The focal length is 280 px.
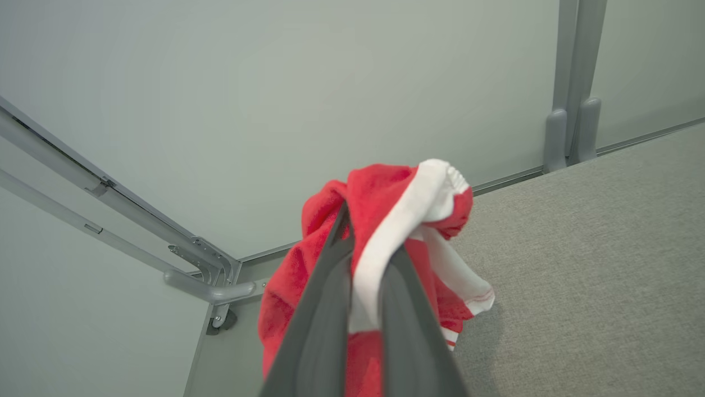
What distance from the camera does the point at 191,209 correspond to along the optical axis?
0.728 meters

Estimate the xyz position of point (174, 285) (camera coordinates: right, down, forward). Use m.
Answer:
(-0.476, 0.233, 0.733)

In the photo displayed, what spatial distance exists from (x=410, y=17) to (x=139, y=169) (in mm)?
656

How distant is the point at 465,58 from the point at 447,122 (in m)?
0.125

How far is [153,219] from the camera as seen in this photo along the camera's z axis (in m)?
0.736

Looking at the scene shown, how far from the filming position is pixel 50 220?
0.527 m

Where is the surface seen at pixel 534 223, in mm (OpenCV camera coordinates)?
(208, 28, 308)

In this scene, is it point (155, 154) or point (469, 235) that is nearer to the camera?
point (469, 235)

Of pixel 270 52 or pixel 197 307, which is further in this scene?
pixel 197 307

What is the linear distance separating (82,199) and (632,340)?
92.0 cm

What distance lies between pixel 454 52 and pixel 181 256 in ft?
2.780

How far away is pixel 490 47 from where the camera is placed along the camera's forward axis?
1.449 feet

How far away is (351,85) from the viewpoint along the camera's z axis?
0.488 m

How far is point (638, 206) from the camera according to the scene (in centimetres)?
27.0

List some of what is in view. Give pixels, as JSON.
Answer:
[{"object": "garment", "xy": [383, 188]}]

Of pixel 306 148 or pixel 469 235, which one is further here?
pixel 306 148

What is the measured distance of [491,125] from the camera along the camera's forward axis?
552 mm

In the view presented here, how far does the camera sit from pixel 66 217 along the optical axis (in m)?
0.555
